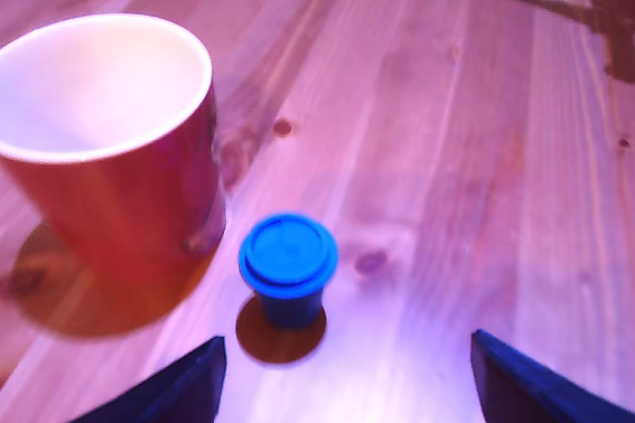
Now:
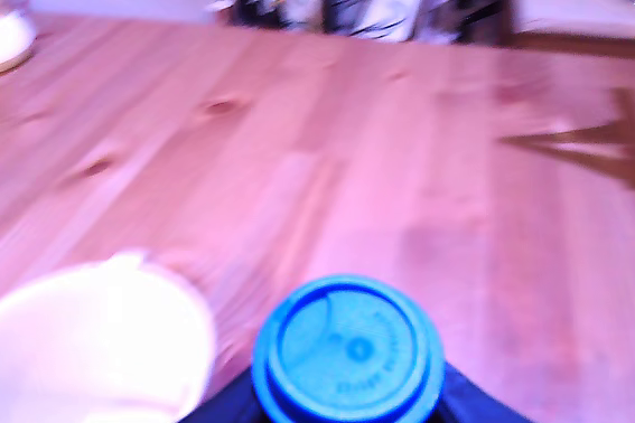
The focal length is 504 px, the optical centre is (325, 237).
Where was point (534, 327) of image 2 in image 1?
[492, 132]
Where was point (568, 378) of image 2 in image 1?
[514, 169]
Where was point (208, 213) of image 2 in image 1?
[203, 34]
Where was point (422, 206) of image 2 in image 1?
[404, 37]
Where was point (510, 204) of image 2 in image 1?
[485, 39]
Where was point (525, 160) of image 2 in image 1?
[505, 5]
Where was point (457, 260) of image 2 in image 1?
[431, 81]
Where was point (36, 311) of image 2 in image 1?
[59, 47]
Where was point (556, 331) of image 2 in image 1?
[510, 136]
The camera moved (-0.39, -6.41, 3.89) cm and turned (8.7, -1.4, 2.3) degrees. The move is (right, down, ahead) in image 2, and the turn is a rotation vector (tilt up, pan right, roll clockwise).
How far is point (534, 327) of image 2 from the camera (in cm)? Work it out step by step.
In image 1: (492, 132)
Lens distortion: small
Without the rotation = (492, 132) rotated by (-8.7, 1.4, -2.3) degrees = (499, 203)
Parallax in y = 203 - 327 = -124 px
Pixels from centre = 203 - 237 = -34 px
Depth = (focal length · move down - pixels from centre · move ahead) / parallax = (504 · (-6.41) - (-34) · 3.89) / (-124) = (-3230.64 - (-132.26)) / (-124) = -3098.38 / (-124) = 25.0 cm
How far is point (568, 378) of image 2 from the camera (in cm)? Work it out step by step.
In image 1: (514, 169)
Lens distortion: small
Without the rotation = (514, 169) rotated by (-8.7, 1.4, -2.3) degrees = (525, 238)
Parallax in y = 238 - 378 = -140 px
Pixels from centre = 238 - 237 = 1 px
Depth = (focal length · move down - pixels from centre · move ahead) / parallax = (504 · (-6.41) - 1 · 3.89) / (-140) = (-3230.64 - 3.89) / (-140) = -3234.53 / (-140) = 23.1 cm
